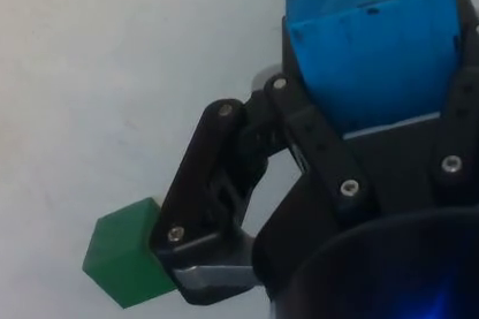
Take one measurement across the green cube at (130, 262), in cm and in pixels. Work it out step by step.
Real size ≈ 6.8 cm
Edges: (112, 213), (144, 300)
Size in the image = sqrt((144 - 112)^2 + (300 - 213)^2) = 93 px
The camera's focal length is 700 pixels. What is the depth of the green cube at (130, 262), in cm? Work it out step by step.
Distance = focal length * real size / size in the image = 700 * 6.8 / 93 = 51.2 cm
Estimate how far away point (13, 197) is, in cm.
51.5
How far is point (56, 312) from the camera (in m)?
0.593
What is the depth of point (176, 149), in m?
0.487
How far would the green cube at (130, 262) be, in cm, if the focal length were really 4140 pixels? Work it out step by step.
Distance = focal length * real size / size in the image = 4140 * 6.8 / 93 = 302.7 cm
